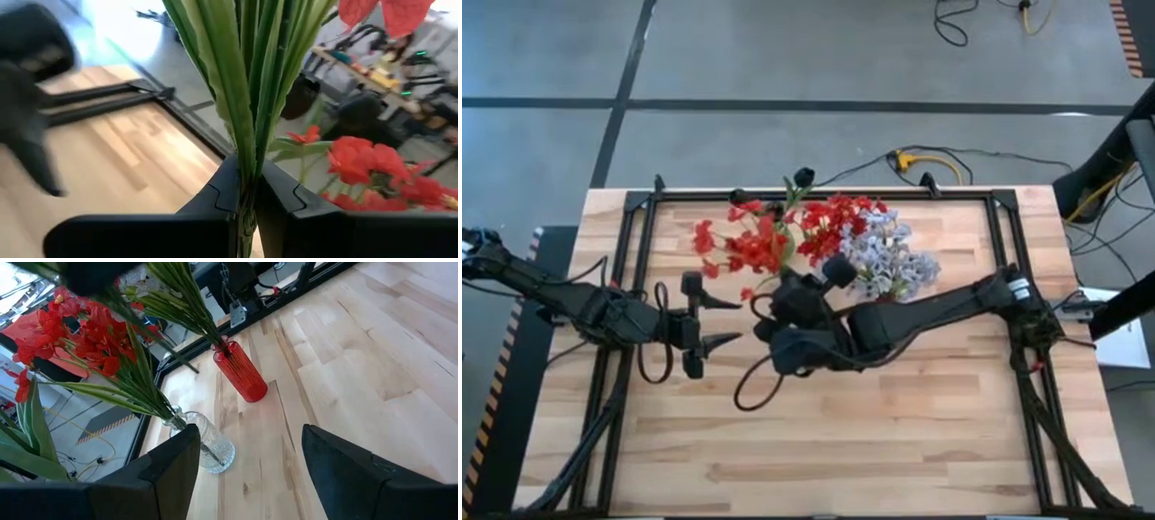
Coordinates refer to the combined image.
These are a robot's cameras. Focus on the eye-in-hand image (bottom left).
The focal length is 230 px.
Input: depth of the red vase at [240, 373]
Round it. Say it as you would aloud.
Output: Forty-one centimetres
